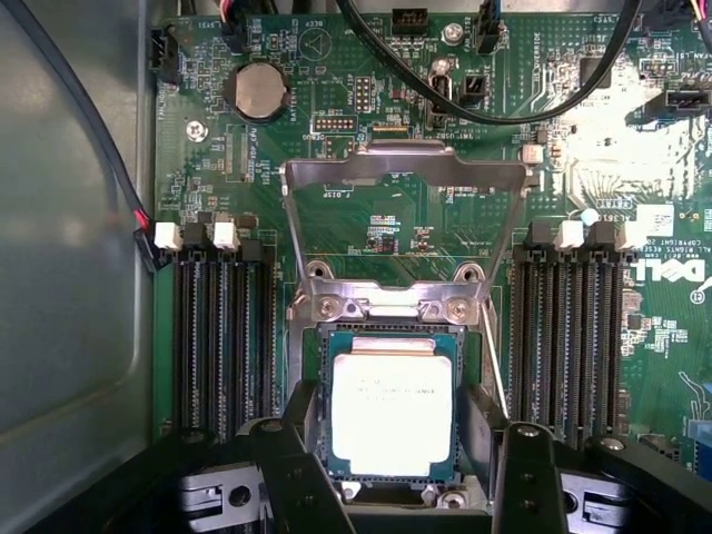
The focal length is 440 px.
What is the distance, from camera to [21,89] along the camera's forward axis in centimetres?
10.6

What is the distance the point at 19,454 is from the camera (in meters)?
0.108

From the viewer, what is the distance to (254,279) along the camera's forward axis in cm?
16.2

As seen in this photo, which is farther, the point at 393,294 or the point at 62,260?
the point at 393,294

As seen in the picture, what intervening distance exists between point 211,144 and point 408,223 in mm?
80

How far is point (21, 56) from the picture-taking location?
10.6cm

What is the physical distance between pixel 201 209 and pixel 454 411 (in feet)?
0.384

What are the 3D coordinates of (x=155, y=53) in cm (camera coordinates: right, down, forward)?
(-7.1, -7.8, 15.5)

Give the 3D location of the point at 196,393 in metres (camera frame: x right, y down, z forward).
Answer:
(-0.060, 0.046, 0.164)

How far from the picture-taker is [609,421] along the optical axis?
0.155 m

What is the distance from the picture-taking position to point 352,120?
0.161 m

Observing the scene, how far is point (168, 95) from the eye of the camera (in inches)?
6.48

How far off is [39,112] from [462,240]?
13.3 cm

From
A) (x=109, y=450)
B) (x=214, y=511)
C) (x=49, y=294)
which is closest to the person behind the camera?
(x=214, y=511)

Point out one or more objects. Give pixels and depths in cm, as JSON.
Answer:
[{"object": "cpu", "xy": [391, 405], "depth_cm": 15.0}, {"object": "round coin battery", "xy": [259, 90], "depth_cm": 15.8}]

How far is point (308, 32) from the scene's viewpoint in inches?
6.37

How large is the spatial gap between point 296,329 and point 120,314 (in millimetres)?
61

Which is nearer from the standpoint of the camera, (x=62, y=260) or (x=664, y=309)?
(x=62, y=260)
